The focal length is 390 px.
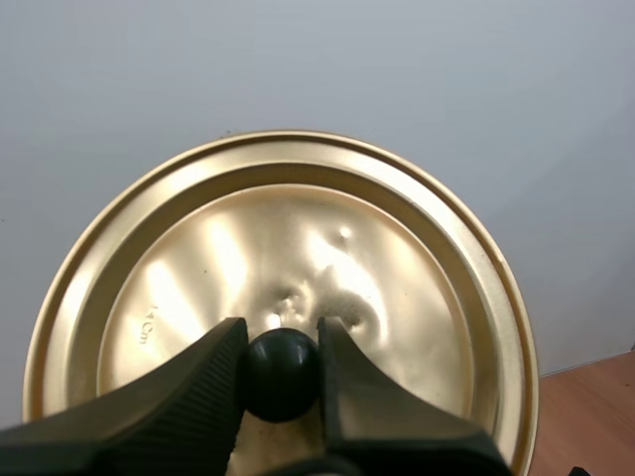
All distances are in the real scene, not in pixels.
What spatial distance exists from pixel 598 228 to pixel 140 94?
565mm

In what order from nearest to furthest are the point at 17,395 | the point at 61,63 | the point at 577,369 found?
the point at 61,63 < the point at 17,395 < the point at 577,369

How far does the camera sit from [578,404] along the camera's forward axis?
0.610 metres

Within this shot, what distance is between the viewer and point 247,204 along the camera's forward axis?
0.153 meters

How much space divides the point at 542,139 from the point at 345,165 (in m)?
0.353

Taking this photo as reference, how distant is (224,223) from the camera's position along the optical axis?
0.152 meters

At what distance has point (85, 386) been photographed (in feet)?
0.446

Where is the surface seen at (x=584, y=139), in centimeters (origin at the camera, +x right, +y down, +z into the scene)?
(29.2, -11.0, 42.8)

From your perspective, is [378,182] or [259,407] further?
[378,182]

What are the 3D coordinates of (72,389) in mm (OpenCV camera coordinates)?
(-87, 53, 132)

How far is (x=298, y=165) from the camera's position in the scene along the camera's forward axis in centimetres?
14.9

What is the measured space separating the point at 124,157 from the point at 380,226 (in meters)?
0.227

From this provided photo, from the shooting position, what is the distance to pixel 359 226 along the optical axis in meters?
0.154

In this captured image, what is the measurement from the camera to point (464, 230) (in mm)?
144

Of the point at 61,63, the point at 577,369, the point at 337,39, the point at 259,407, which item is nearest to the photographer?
the point at 259,407

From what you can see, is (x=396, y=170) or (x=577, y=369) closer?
(x=396, y=170)

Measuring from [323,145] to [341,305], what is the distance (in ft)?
0.204

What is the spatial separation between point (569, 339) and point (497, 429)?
0.612 metres

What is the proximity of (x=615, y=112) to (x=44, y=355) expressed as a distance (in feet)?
1.769

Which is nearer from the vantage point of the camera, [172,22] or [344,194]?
[344,194]

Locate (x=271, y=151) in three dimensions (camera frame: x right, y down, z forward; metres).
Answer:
(-0.021, -0.033, 0.149)

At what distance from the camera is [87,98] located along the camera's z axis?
0.861 feet

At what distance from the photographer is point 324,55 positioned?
29.7cm
